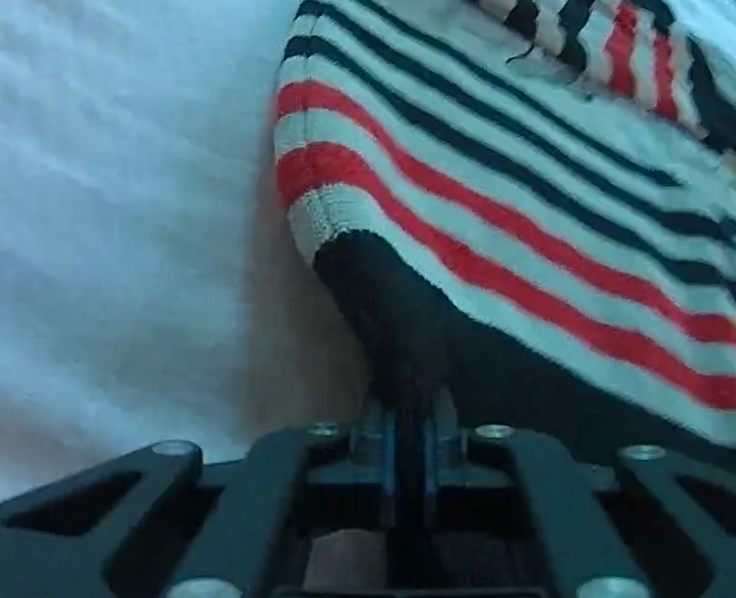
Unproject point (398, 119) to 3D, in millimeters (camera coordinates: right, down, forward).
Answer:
(11, -68, 257)

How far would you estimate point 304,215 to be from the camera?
0.192 metres

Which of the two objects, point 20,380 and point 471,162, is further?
point 471,162

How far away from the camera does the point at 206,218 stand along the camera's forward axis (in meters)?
0.193

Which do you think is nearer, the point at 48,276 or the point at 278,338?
the point at 48,276

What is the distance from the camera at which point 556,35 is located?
37.4 centimetres

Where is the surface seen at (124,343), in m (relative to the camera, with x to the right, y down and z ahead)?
(-0.059, 0.012, 0.161)

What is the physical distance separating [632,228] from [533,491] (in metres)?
0.249

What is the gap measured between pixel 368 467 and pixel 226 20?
0.654 feet

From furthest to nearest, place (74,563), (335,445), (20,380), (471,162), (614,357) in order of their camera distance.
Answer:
1. (471,162)
2. (614,357)
3. (20,380)
4. (335,445)
5. (74,563)

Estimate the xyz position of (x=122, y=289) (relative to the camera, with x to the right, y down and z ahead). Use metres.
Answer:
(-0.062, -0.002, 0.169)

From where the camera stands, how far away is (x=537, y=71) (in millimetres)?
353

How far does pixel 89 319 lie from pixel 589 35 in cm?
36.0

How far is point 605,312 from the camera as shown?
257mm

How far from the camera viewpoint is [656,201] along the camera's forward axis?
333 mm

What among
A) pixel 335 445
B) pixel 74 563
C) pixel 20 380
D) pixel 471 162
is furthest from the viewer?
pixel 471 162

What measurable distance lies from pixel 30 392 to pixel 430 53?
0.759ft

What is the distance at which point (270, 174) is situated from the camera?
0.700 ft

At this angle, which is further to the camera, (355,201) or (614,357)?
(614,357)

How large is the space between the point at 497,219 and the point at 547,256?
24 millimetres

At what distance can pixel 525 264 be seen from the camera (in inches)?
9.76

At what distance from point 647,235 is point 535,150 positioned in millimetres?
68

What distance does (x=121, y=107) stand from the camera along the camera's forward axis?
0.652ft
